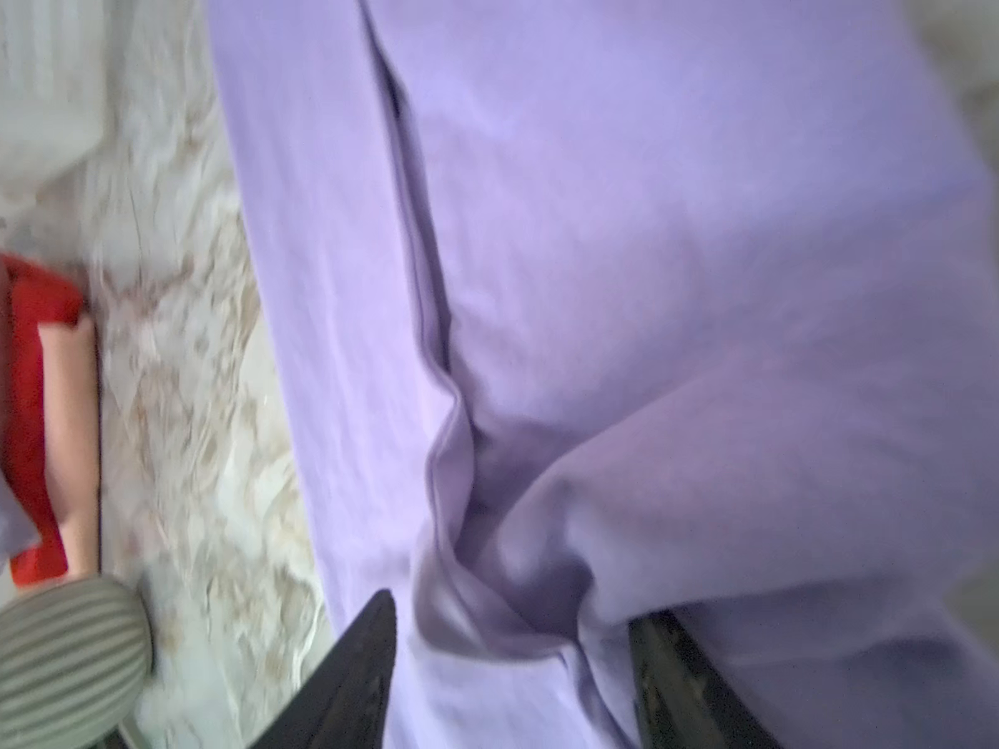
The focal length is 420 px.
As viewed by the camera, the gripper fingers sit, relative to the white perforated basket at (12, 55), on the right.
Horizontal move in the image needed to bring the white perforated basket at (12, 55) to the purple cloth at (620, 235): right.
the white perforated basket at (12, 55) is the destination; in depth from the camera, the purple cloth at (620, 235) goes farther
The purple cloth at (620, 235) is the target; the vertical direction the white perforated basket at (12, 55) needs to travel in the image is down.
